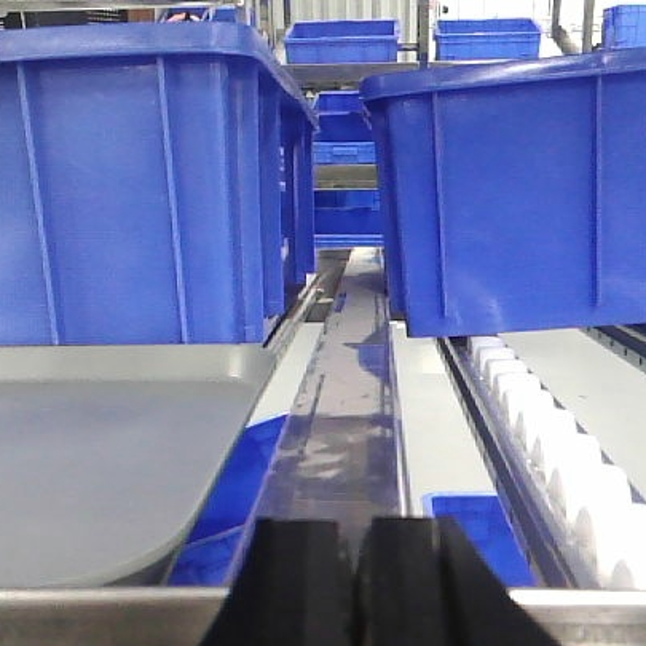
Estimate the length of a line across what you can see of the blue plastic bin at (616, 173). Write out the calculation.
True size ≈ 16.8 cm
Endpoints: (608, 52), (627, 323)
Size in the image = √((627 - 608)² + (323 - 52)²) = 272 px
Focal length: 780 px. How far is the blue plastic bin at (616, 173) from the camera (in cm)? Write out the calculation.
Depth = focal length × true size / size in the image = 780 × 16.8 / 272 = 48.2 cm
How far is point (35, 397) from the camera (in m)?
0.372
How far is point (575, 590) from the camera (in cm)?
16.3
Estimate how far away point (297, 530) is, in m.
0.100
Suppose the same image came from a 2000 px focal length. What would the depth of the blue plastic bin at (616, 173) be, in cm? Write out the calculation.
Depth = focal length × true size / size in the image = 2000 × 16.8 / 272 = 123.5 cm
